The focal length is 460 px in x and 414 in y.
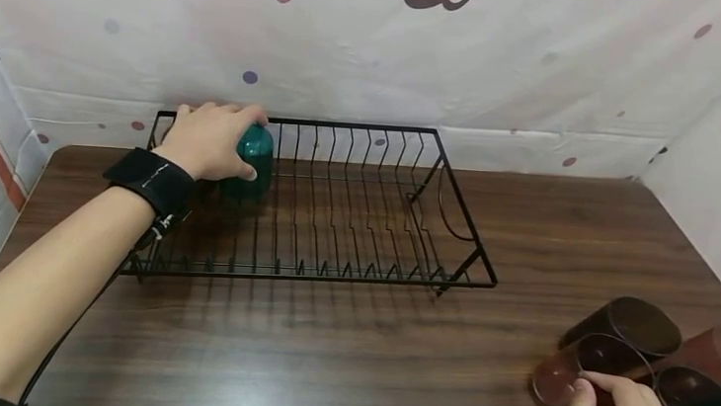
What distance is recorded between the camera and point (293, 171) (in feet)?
2.17

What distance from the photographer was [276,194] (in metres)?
0.63

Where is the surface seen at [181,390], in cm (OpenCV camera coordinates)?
(-18.8, 22.0, 45.8)

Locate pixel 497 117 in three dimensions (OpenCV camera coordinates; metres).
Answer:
(0.196, -0.139, 0.717)

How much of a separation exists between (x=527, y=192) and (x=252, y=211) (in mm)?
475

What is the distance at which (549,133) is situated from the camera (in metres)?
0.77

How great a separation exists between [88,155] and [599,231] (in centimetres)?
81.3

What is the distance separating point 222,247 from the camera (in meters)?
0.58

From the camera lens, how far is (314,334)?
544 mm

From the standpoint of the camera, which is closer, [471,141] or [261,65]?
[261,65]

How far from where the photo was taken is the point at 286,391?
485 millimetres

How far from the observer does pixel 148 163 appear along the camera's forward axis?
15.33 inches

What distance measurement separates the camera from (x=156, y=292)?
53.5 centimetres

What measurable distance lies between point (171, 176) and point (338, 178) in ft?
1.02

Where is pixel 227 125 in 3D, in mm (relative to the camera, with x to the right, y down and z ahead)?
(-143, -94, 479)

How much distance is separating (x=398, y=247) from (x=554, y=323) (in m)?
0.21

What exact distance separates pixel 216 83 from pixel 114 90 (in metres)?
0.15

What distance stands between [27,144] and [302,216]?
0.44 m

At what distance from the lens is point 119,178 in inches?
14.68
